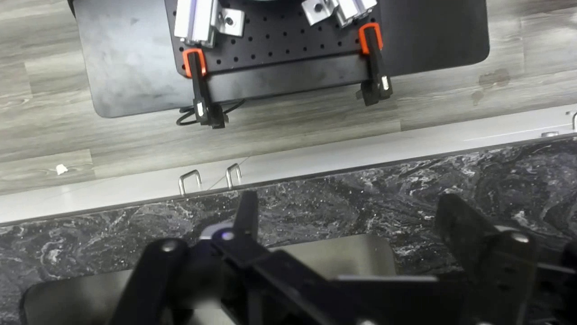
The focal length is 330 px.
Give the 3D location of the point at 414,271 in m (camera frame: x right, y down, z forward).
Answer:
(0.172, 0.147, 0.451)

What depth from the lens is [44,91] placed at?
1.297m

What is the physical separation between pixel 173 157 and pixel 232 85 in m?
0.906

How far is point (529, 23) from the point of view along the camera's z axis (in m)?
1.253

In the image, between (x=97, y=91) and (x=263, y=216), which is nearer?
(x=263, y=216)

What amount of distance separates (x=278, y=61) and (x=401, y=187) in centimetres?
24.5

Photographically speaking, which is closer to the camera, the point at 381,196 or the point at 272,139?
the point at 381,196

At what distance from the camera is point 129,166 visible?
51.94 inches

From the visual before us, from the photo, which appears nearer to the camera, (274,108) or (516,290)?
(516,290)

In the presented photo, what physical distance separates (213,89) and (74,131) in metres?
1.106

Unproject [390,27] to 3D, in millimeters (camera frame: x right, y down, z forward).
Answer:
(149, -199, 483)

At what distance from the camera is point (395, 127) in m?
1.285

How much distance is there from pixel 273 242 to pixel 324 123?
0.890 m

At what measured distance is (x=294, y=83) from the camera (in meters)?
0.490

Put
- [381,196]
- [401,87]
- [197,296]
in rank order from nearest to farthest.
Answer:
[197,296] < [381,196] < [401,87]

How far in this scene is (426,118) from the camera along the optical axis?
1.283 meters

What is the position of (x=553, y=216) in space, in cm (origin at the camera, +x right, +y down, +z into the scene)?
(35.8, 7.1, 44.8)

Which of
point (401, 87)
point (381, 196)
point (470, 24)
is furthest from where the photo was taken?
point (401, 87)

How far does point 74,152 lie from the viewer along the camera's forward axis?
1322 millimetres

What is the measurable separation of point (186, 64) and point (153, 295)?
437 millimetres

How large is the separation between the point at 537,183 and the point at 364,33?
0.307 meters

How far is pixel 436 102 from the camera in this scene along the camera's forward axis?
1.276m

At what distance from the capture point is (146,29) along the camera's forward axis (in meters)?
0.484
